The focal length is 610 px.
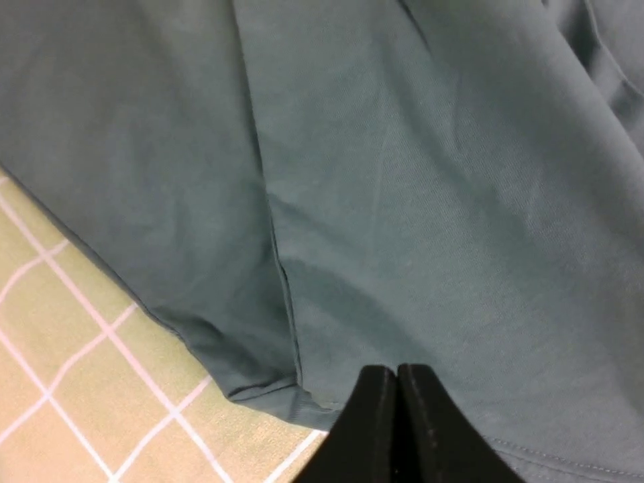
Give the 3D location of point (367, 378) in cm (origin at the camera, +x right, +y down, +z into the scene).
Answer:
(0.8, 2.4, 10.7)

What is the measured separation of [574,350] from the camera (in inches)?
8.05

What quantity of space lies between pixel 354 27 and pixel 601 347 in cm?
15.9

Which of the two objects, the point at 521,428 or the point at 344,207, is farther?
the point at 344,207

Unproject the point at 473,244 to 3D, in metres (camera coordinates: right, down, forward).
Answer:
(0.056, 0.001, 0.222)

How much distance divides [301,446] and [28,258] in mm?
159

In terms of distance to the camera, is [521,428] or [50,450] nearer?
[521,428]

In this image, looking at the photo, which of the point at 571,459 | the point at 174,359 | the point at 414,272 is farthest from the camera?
the point at 174,359

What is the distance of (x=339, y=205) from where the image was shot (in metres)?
0.24

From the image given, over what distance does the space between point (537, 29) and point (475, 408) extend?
13.5cm

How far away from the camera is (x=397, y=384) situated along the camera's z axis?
0.10 metres

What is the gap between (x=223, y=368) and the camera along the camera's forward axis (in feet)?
0.81

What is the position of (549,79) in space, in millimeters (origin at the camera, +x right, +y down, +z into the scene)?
(79, -57, 208)

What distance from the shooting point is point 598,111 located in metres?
0.20

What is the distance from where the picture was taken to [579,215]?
20.4 centimetres

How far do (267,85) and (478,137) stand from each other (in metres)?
0.09

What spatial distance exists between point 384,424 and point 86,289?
22.6 centimetres

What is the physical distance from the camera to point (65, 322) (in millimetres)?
286

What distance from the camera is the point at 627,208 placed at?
188mm

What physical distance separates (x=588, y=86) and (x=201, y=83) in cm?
16.3

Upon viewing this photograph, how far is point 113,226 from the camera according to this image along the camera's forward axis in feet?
0.92

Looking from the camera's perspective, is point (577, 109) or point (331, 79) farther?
point (331, 79)

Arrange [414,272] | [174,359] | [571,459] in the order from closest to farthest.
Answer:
1. [571,459]
2. [414,272]
3. [174,359]
